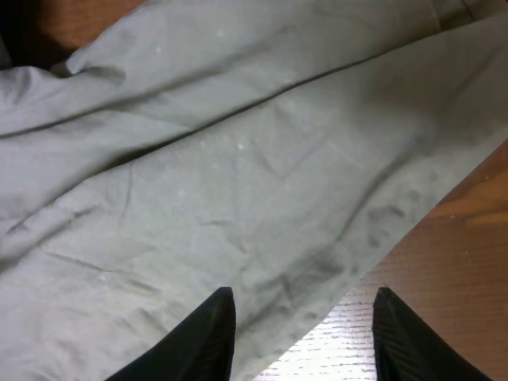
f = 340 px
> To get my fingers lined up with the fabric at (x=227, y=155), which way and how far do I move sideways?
5.2 centimeters left.
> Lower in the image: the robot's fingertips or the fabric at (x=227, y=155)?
The robot's fingertips.
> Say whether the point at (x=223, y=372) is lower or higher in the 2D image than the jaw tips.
Lower.
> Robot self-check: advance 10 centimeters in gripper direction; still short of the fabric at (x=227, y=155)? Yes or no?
Yes.
